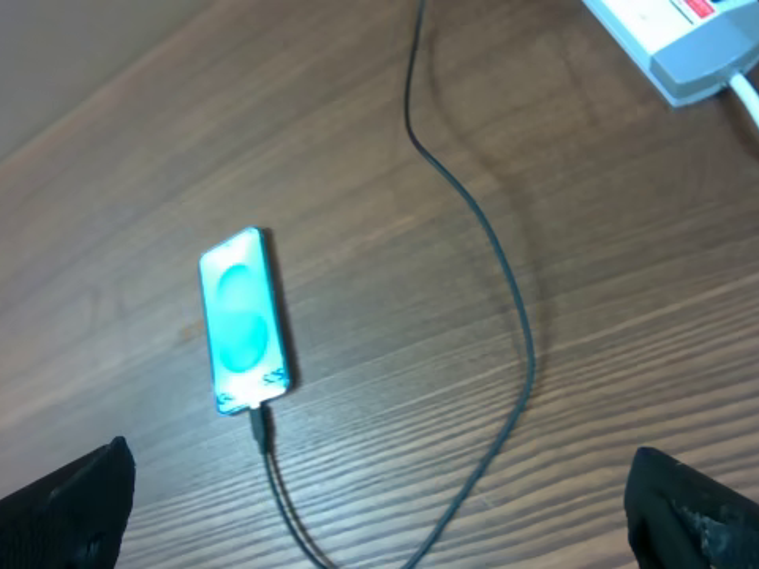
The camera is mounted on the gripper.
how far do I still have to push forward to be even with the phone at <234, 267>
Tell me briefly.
It's 323 millimeters.
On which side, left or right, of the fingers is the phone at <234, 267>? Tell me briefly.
It's left for the phone at <234, 267>.
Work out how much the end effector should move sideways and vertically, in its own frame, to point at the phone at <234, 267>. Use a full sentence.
The gripper should go 123 millimeters to the left and 95 millimeters down.
